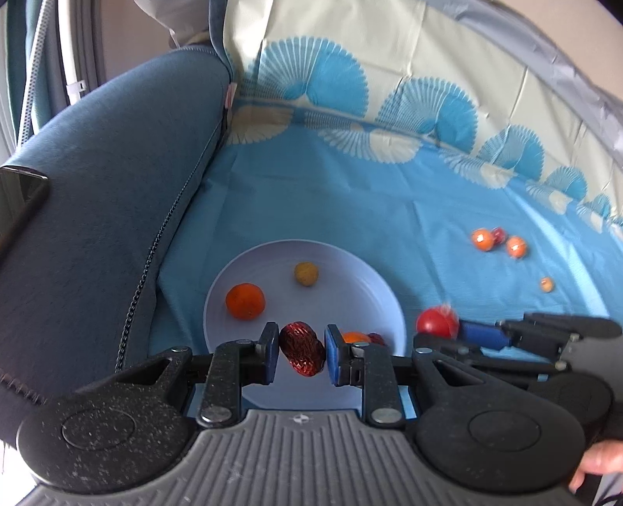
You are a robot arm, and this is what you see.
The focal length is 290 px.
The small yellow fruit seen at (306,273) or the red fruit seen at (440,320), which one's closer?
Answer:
The red fruit.
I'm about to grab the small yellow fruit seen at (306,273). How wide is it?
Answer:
Approx. 26 mm.
